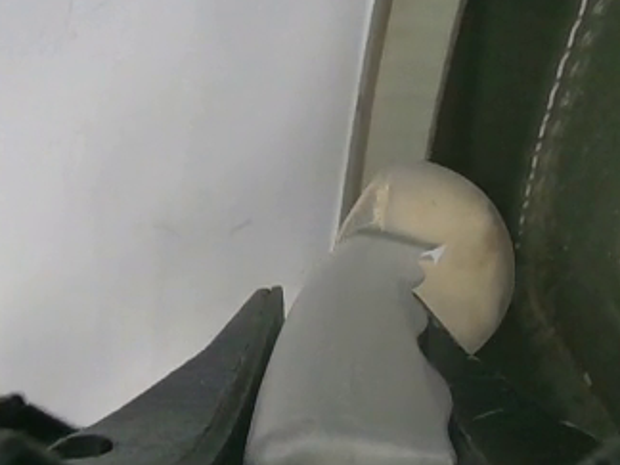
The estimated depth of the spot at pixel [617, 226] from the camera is 340 mm.
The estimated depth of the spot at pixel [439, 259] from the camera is 176 mm.
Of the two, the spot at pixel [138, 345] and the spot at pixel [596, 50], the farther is the spot at pixel [138, 345].
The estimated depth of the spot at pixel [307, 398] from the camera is 93 mm.
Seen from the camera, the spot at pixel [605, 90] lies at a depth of 355 mm.
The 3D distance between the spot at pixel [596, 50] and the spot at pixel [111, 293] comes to 817 mm.
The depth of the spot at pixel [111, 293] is 1046 mm.
